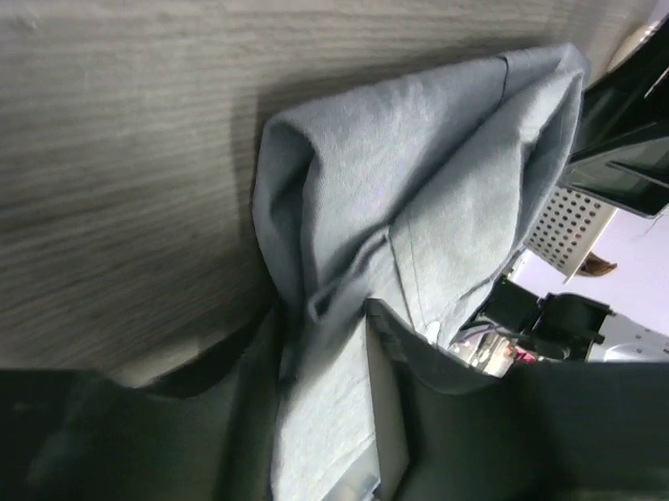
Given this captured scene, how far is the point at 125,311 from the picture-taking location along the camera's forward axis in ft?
0.324

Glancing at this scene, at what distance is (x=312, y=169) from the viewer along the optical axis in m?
0.106

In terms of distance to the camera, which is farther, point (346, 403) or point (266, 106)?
point (346, 403)

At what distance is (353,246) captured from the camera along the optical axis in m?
0.136

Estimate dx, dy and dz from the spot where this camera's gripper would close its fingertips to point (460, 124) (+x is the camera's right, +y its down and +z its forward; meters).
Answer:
(0.051, -0.067, 0.008)

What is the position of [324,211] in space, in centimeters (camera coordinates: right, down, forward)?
(-0.3, -1.1, 11.4)

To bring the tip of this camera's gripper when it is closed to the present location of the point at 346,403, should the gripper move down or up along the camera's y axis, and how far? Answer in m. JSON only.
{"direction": "down", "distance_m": 0.050}

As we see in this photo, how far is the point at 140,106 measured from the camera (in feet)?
0.253

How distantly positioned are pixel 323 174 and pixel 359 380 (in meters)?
0.110

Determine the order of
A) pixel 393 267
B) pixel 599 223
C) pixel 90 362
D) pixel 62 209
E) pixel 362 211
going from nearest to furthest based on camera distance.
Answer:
pixel 62 209 < pixel 90 362 < pixel 362 211 < pixel 393 267 < pixel 599 223

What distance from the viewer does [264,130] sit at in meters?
0.102

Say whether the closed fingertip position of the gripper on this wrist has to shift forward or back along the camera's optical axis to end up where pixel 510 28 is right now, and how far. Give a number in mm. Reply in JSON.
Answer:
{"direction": "forward", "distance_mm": 46}

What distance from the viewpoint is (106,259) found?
0.088 m

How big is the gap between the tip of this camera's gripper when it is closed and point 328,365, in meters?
0.023

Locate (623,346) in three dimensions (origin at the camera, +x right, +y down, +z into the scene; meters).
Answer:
(0.329, 0.107, 0.463)

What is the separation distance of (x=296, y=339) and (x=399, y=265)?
1.88 inches

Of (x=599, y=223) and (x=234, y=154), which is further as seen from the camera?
(x=599, y=223)

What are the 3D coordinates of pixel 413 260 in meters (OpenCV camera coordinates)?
(0.030, 0.003, 0.160)

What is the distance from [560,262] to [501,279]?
8.3 cm

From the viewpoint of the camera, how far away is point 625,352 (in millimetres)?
459

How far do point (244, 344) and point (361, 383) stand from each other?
0.103m

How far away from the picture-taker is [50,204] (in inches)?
2.89

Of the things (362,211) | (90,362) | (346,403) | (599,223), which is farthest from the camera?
(599,223)

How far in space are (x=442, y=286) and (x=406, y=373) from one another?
0.114 m

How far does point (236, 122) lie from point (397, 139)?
5.2 centimetres

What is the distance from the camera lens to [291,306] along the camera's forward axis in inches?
5.31

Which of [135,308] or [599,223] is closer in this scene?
[135,308]
